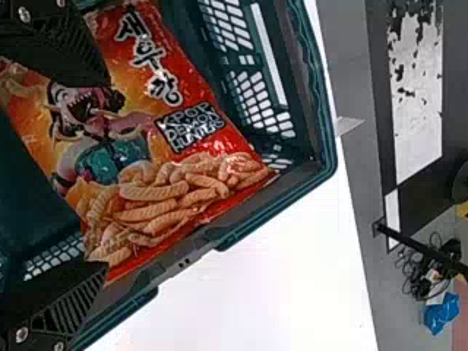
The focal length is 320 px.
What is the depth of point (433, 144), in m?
1.871
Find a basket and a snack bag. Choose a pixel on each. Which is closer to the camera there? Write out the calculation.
Basket: at (259, 66), depth ≈ 28.6 cm
Snack bag: at (139, 149), depth ≈ 24.5 cm
Comparison: 24.5 < 28.6
Closer: snack bag
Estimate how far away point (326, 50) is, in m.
1.340
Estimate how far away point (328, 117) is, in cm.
24.2
